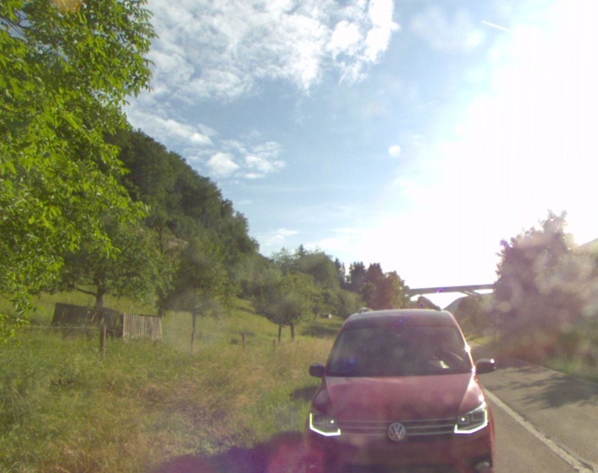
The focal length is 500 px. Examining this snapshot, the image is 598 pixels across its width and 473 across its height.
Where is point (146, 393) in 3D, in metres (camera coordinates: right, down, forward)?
(-2.58, 2.75, 8.97)

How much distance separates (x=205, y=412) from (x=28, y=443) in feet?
8.75

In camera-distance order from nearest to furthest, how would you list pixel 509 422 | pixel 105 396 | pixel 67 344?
pixel 509 422, pixel 105 396, pixel 67 344

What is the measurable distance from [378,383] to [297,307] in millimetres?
26857

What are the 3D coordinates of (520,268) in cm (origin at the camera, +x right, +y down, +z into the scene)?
(1368, 187, 2936)

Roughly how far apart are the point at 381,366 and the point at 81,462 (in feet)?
11.9

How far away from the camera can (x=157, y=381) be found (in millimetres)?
10074

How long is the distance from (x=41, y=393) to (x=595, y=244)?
31.5 meters

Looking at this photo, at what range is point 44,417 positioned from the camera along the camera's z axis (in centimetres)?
665

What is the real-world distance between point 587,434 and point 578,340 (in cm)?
1789

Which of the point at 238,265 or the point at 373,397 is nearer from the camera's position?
the point at 373,397

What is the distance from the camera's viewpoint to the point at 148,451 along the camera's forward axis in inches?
240

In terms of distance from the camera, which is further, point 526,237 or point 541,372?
point 526,237

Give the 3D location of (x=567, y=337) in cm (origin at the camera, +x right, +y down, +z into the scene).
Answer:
(1412, 513, 2405)

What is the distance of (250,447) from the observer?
265 inches

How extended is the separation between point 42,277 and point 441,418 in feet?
23.2

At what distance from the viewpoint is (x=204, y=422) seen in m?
8.06

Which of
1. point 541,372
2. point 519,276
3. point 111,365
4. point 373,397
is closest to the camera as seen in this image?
point 373,397

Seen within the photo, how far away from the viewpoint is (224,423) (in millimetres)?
8102

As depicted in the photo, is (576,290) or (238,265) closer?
(576,290)

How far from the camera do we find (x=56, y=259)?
27.6ft

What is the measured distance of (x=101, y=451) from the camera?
6.21m

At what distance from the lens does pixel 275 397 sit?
402 inches
